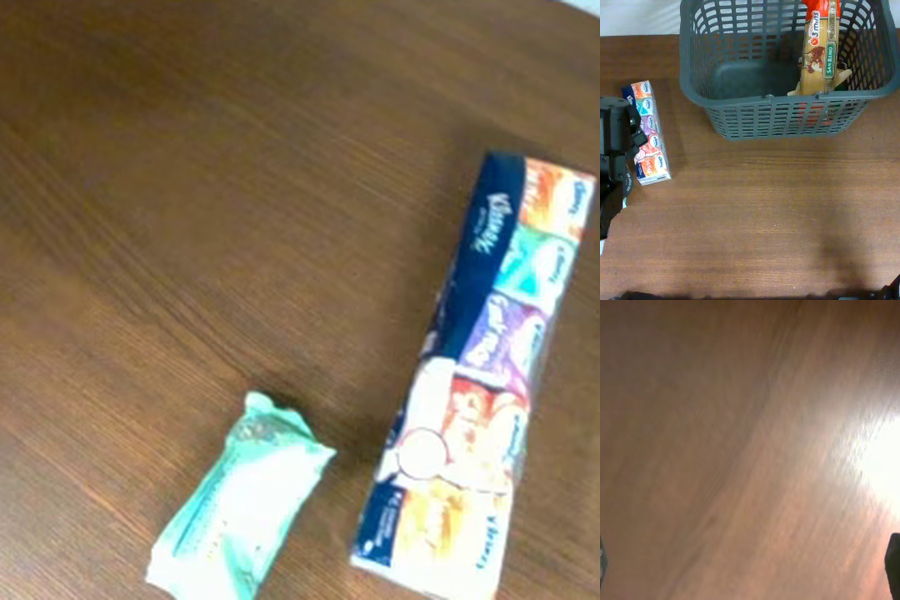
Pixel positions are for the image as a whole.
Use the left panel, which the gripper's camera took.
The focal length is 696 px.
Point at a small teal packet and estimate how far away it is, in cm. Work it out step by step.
Pixel: (242, 505)
Edges: (197, 489), (285, 537)
Size in pixels = sqrt((285 - 197)^2 + (537 - 489)^2) = 100 px
True size ≈ 5.7 cm
Distance = focal length * true size / size in pixels = 696 * 5.7 / 100 = 39.7 cm
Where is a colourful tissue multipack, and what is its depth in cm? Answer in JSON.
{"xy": [481, 389], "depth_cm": 37.9}
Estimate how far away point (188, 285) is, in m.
0.476
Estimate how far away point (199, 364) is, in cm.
45.1
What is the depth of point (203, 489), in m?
0.384
